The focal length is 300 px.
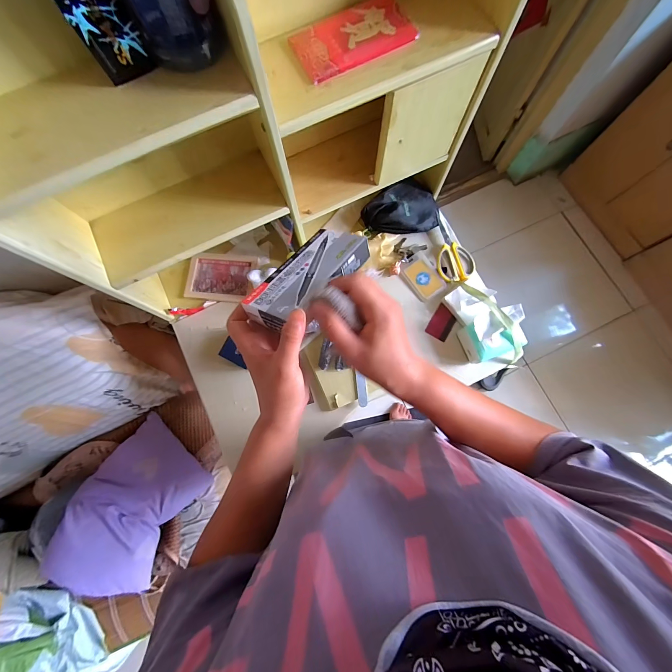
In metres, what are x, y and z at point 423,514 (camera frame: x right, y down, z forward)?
(0.061, 0.125, 0.207)

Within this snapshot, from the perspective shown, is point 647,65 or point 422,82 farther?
point 647,65

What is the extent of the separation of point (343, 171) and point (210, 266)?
40.1cm

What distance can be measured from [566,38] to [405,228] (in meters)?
1.271

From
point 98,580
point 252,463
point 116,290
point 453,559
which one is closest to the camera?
point 453,559

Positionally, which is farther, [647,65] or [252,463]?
[647,65]

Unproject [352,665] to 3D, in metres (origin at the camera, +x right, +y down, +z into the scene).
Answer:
(0.008, 0.164, 0.148)

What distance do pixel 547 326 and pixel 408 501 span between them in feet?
7.719

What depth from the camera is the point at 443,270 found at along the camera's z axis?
0.756 meters

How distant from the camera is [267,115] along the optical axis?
37.4 cm

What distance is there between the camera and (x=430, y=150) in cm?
60.2

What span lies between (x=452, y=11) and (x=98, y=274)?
27.72 inches

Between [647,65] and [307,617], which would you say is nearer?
[307,617]

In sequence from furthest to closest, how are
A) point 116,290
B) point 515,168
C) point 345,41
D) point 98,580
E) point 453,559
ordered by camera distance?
point 515,168, point 98,580, point 116,290, point 345,41, point 453,559

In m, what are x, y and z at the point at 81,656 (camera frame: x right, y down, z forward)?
(-0.782, 0.986, 0.910)

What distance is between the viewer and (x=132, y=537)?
32.88 inches

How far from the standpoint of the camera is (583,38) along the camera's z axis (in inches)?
45.20

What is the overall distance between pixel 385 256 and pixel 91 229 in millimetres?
619

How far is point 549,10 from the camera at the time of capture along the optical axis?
1307mm

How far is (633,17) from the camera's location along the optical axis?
102.6 cm

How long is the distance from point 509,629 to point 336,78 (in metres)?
0.575

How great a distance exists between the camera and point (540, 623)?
0.140m

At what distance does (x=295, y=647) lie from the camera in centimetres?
16.2
